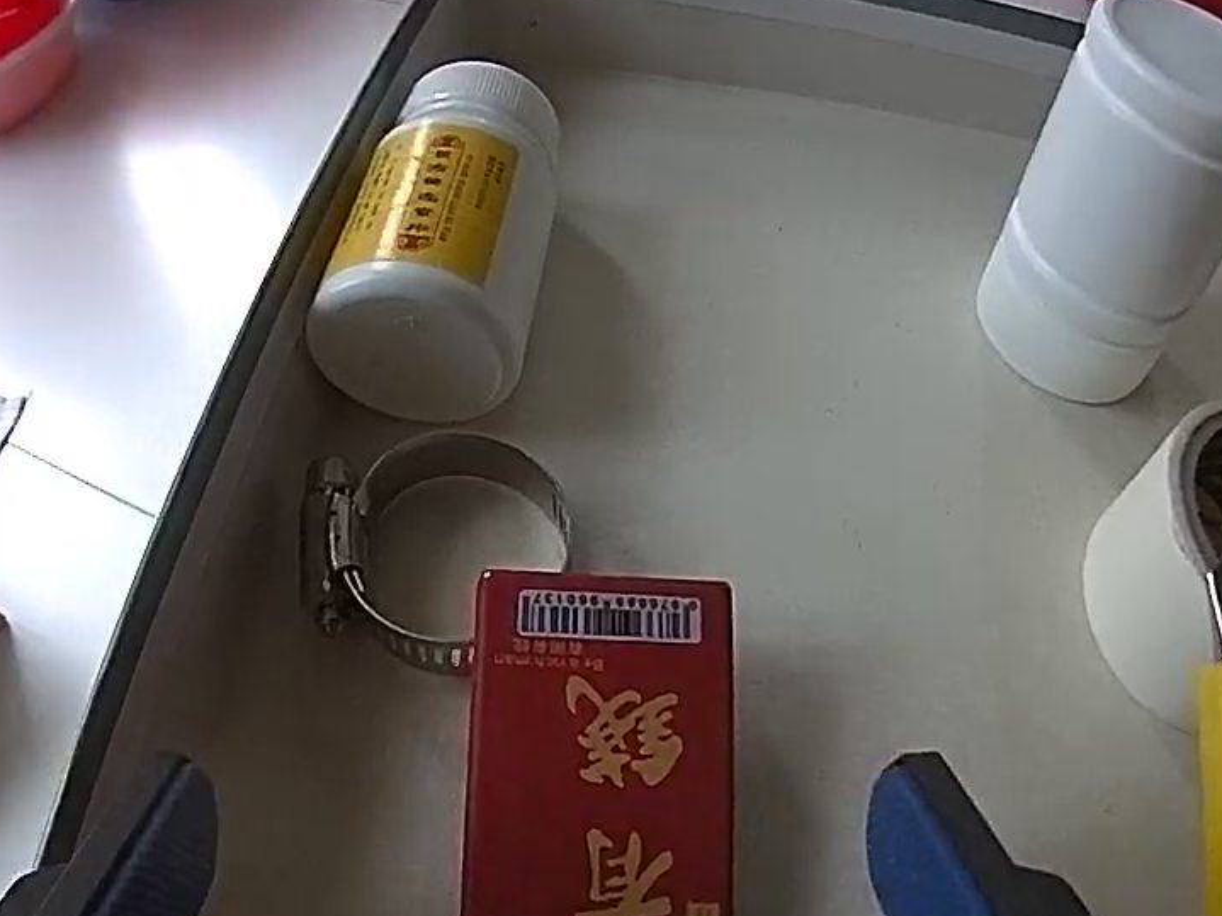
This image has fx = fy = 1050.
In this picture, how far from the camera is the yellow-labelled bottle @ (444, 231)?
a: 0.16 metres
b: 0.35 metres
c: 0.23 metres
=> a
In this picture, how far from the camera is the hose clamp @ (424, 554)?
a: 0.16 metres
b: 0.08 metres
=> a
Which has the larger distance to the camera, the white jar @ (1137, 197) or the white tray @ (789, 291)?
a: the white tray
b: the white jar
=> a
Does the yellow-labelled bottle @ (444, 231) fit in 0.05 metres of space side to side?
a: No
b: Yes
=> b
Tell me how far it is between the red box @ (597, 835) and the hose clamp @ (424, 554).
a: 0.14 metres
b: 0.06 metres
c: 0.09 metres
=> b
